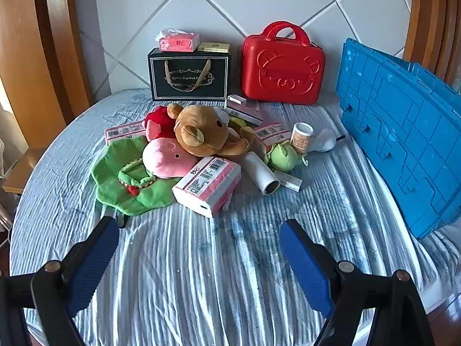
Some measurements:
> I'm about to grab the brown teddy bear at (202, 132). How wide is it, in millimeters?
100
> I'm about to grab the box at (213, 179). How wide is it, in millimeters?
124
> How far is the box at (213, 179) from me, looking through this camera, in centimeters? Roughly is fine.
43
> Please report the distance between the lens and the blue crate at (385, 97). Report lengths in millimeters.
396
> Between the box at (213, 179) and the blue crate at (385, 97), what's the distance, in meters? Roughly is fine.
0.47
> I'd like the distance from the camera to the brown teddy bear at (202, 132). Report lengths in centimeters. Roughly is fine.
43
